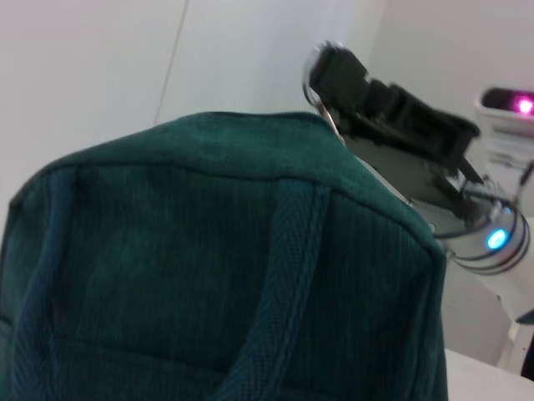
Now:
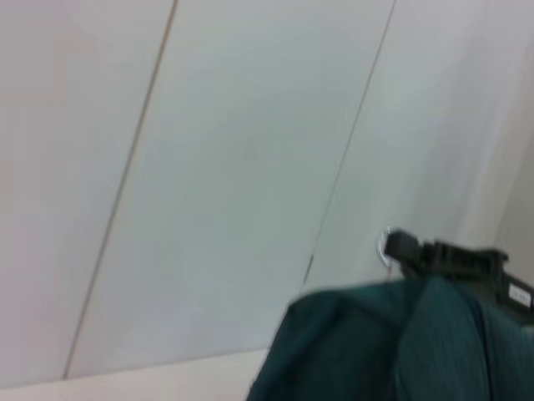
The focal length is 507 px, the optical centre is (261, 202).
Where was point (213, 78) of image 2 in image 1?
out of view
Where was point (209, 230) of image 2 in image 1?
out of view
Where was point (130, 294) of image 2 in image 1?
out of view
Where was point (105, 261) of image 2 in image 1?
out of view
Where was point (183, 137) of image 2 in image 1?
out of view
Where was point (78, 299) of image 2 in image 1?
out of view
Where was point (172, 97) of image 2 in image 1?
out of view
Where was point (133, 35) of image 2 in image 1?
out of view
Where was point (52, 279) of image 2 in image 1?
out of view
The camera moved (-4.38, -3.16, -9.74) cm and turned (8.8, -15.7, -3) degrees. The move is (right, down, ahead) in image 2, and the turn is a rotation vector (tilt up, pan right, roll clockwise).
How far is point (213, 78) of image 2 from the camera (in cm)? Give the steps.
Same point in image 1: out of view, so can't triangulate
Estimated depth: about 50.0 cm
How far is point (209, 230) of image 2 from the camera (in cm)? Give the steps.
Same point in image 1: out of view, so can't triangulate
Estimated depth: about 56.4 cm
